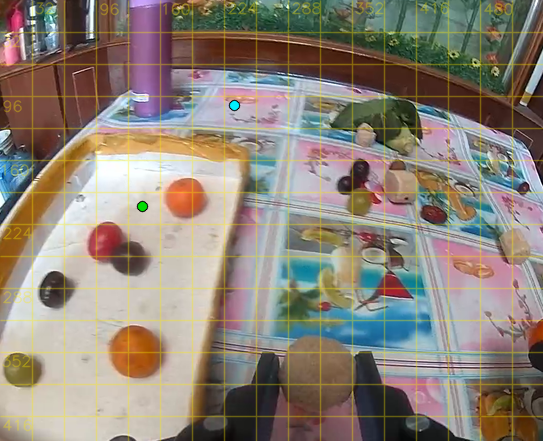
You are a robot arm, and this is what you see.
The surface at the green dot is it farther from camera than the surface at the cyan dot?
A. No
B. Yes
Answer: A.
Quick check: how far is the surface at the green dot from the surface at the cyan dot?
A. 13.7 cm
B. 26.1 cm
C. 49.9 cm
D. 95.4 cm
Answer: B.
